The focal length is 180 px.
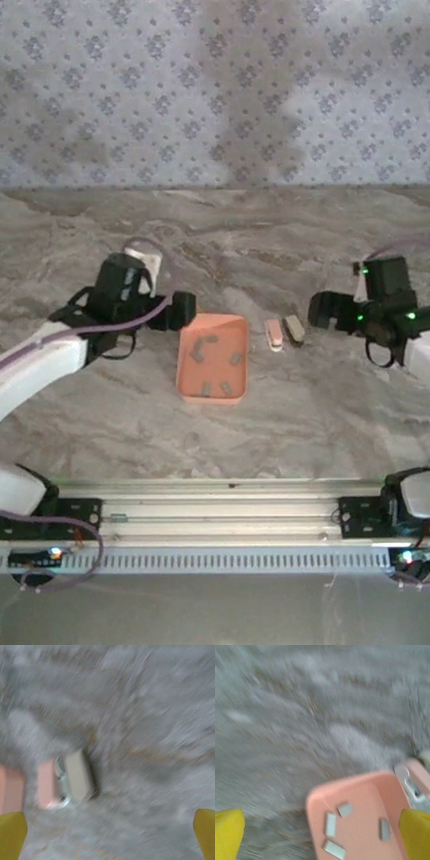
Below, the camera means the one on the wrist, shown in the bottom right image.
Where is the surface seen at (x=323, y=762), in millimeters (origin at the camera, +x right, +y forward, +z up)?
(2, 260, -14)

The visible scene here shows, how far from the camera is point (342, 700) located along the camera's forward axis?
0.314 meters

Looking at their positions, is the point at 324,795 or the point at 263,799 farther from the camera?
the point at 324,795

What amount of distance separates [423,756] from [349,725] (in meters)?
0.130

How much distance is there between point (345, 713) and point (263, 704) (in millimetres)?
135

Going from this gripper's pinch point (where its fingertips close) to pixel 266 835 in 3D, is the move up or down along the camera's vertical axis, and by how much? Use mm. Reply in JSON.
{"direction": "down", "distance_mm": 63}

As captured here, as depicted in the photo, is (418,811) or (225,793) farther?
(225,793)

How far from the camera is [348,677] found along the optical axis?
0.340m

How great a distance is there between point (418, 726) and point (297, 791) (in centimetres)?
26.9

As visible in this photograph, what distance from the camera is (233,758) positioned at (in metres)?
0.225

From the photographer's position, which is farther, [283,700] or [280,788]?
[283,700]

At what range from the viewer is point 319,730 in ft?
0.911

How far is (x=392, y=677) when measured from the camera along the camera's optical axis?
37.9 cm

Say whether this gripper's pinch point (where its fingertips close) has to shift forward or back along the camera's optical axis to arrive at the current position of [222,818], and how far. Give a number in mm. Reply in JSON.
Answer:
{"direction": "back", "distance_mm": 17}

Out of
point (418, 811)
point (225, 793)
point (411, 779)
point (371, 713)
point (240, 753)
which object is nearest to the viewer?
point (418, 811)

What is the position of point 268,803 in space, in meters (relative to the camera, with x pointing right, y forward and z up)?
(-0.067, 0.218, -0.063)

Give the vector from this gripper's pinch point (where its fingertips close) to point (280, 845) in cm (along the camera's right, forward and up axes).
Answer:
(-4.9, 11.1, -7.3)

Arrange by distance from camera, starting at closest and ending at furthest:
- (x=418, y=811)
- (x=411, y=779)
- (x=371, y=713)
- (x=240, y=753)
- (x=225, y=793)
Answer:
(x=418, y=811), (x=225, y=793), (x=240, y=753), (x=411, y=779), (x=371, y=713)

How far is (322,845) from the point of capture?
216 millimetres

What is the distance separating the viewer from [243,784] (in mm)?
217

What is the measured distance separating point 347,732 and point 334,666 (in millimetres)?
143

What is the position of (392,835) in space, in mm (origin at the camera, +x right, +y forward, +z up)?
(100, 249, -117)

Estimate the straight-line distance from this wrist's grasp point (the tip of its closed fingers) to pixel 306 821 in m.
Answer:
0.141

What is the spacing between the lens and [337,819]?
0.233m

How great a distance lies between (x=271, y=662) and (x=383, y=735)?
0.766 ft

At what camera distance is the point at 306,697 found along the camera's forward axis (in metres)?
0.293

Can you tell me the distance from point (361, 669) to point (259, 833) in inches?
13.54
